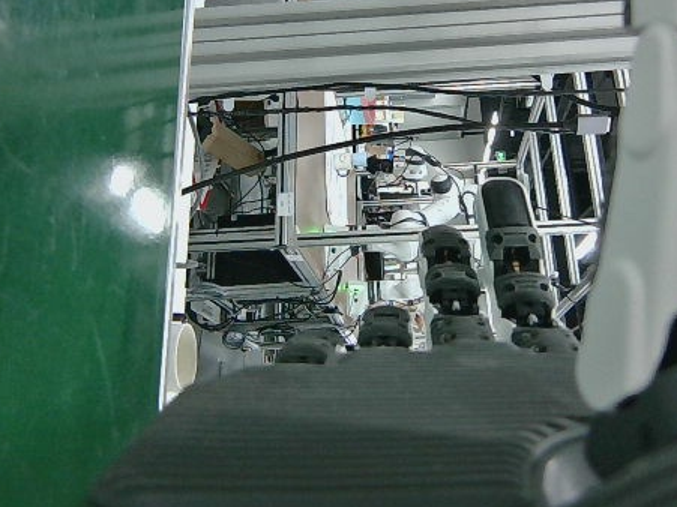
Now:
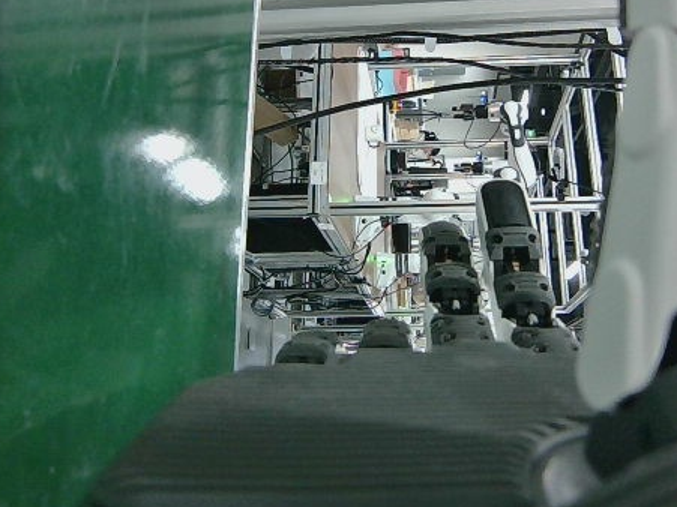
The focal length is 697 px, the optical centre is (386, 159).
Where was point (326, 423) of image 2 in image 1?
on the gripper
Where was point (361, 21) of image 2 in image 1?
[305, 72]
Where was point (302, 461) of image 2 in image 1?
on the gripper
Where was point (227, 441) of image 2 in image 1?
on the gripper
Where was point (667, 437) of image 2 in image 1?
on the gripper
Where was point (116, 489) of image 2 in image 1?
on the gripper
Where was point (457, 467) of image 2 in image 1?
on the gripper
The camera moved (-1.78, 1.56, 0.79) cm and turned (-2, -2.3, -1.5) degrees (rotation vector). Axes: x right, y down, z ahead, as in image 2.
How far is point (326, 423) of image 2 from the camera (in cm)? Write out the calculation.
Match in image 1: it moves with the camera, so can't triangulate
Depth by eye: about 8.1 cm
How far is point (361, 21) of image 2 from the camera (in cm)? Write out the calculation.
Match in image 1: (305, 72)
Lens distortion: small
With the camera's turn undone = (305, 72) rotated by (2, 2.3, 1.5) degrees = (336, 46)
Disparity in x = 336 - 361 = -25 px
Pixels from centre = 336 - 386 = -50 px
Depth = (focal length * move right - pixels from centre * move ahead) / disparity = (697 * (-1.78) - (-50) * 0.79) / (-25) = (-1240.66 - (-39.5)) / (-25) = -1201.16 / (-25) = 48.0 cm
